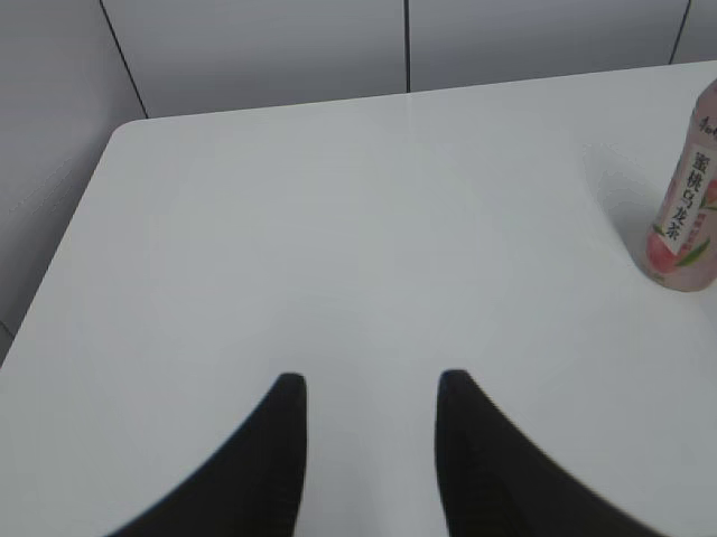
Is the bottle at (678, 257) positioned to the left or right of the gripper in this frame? right
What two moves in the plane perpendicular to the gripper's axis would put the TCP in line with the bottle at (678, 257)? right 22.6 centimeters, then down 7.3 centimeters
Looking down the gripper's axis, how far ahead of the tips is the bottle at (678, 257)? 27.5 centimeters
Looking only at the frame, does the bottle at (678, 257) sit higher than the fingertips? yes
